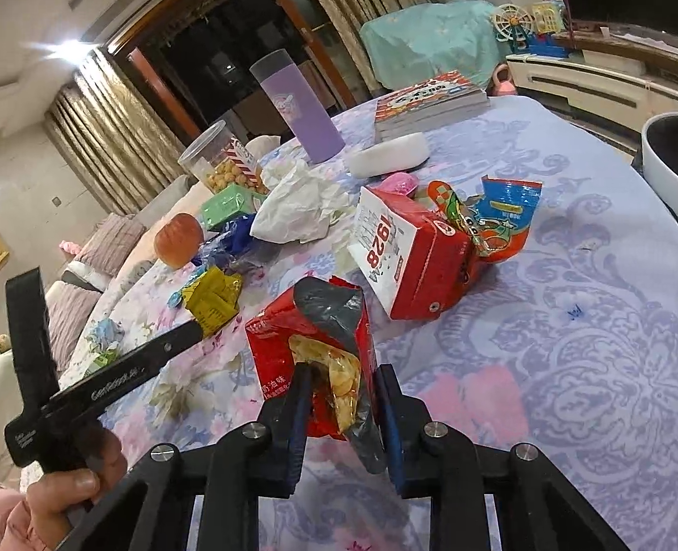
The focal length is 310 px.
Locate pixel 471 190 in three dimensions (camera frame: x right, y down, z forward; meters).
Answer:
(0.102, -0.067, 0.218)

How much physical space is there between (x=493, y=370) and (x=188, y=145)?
3134mm

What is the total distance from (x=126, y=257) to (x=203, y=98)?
7.270 feet

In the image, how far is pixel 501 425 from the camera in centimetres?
10.5

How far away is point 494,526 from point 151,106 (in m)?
3.214

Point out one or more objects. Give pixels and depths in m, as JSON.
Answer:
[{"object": "red chip bag", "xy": [315, 344], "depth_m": 0.104}]

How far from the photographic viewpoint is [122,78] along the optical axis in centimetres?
180.3

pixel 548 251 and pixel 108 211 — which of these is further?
pixel 108 211

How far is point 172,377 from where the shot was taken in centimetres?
26.1

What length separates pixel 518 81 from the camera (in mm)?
1317

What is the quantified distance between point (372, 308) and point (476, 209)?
88 mm

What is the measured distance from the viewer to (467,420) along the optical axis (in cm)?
11.5

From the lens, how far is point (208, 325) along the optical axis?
10.13 inches

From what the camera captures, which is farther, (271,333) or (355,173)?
(355,173)

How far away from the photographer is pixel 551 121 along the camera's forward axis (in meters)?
0.236

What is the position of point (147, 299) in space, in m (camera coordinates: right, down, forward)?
(-0.342, 0.039, 0.472)

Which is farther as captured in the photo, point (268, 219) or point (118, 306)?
point (118, 306)

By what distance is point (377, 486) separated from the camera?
11.1 cm
